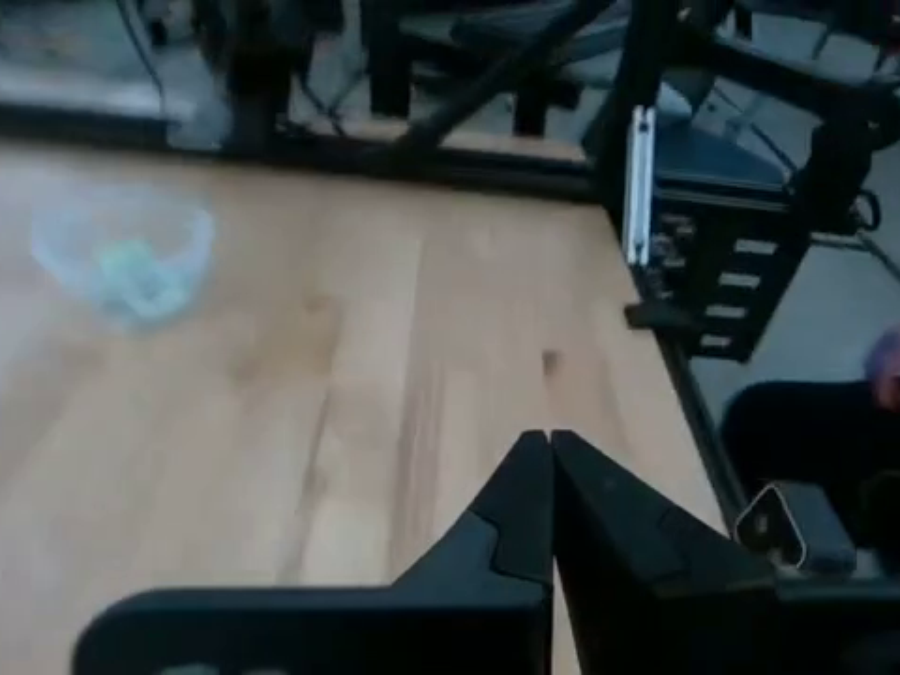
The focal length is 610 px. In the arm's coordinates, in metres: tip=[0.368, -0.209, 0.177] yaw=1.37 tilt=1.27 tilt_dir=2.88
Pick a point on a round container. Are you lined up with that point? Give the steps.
Round container: pixel (120, 244)
Going straight down, the gripper lands: below the image
Gap right in the image ≈ -0.230 m
Gap up in the image ≈ 0.283 m
Image right, in the arm's axes = (cos(yaw), sin(yaw)) = (cos(1.37), sin(1.37)) = (0.199, 0.980)
Image up, in the arm's axes = (-sin(yaw), cos(yaw)) = (-0.980, 0.199)
Move = gap right × image right + gap up × image up = -0.230 × (0.199, 0.980) + 0.283 × (-0.980, 0.199) = (-0.323, -0.169) m
Target = tip + move = (0.368, -0.209) + (-0.323, -0.169) = (0.045, -0.378) m
Distance to move = √((-0.323)² + (-0.169)²) = 0.365 m
Lined up (within 0.02 m)? 0.365 ≥ 0.02, so no
